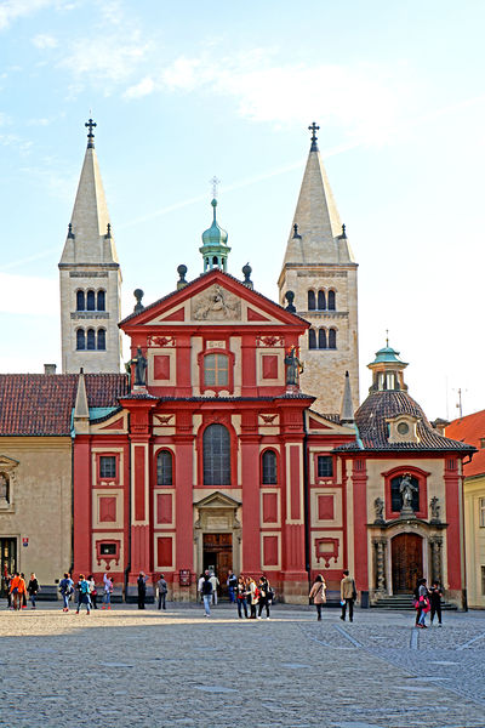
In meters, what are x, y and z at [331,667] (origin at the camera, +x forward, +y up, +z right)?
(22.02, -5.69, 1.67)

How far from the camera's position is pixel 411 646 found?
91.8ft

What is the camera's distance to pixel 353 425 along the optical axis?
55469 mm

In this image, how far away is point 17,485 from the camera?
53.8 m

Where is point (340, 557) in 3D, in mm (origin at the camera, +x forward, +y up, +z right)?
(54469, -8962, 4523)

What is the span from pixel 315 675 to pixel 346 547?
34.3 meters

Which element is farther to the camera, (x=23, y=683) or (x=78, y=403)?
(x=78, y=403)

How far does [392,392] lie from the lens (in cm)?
5869

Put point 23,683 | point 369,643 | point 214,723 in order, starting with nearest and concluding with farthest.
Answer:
point 214,723 → point 23,683 → point 369,643

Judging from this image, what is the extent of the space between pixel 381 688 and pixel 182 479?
118ft

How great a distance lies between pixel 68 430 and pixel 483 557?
2248cm

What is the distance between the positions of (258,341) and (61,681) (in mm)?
37148

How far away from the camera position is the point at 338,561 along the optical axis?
179 feet

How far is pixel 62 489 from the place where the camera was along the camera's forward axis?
2122 inches

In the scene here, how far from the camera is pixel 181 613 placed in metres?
43.3

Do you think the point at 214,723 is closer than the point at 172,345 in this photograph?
Yes

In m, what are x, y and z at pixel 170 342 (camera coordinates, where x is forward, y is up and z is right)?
(55.12, 1.00, -3.38)

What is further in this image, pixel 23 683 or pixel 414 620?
pixel 414 620

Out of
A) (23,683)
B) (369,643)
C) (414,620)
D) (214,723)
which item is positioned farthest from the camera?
(414,620)

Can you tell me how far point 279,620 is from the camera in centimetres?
3872

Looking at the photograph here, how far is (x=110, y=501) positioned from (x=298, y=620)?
670 inches

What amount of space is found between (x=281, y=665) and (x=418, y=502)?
3356 cm

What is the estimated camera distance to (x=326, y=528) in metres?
54.7
